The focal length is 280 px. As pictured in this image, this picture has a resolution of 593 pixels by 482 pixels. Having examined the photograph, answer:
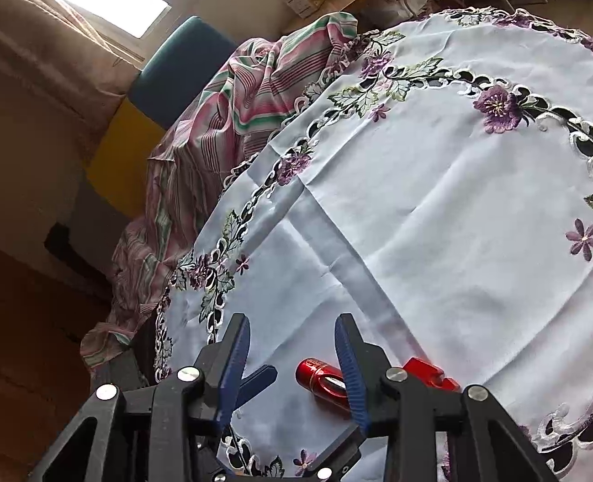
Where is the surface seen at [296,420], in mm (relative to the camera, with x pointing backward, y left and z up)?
(-211, 0, -157)

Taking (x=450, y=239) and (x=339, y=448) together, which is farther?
(x=450, y=239)

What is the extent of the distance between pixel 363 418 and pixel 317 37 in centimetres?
53.3

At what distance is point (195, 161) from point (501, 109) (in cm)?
56.0

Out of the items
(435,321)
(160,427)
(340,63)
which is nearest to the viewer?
(160,427)

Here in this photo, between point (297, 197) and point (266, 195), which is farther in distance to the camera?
point (266, 195)

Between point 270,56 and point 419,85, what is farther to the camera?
point 270,56

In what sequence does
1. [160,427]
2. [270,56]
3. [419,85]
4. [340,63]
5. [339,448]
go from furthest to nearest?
[270,56], [340,63], [419,85], [339,448], [160,427]

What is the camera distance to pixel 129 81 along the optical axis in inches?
30.07

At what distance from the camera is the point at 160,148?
29.65 inches

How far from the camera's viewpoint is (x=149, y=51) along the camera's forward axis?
0.913 meters

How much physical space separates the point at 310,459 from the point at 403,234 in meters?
0.205

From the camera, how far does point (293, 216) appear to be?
0.341 m

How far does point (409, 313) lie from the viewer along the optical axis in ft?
0.622

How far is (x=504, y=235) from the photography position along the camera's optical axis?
15.8cm

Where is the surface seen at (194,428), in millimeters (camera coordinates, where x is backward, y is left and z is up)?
(-60, 27, -50)

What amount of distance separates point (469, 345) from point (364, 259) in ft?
0.391

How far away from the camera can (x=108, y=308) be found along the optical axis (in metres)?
1.471

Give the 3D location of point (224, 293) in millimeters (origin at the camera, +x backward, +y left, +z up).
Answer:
(-382, 101, -74)

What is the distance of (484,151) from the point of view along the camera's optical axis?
19.1cm

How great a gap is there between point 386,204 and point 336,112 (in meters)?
0.204

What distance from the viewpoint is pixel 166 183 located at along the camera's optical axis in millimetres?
722

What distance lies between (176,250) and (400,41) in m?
0.711
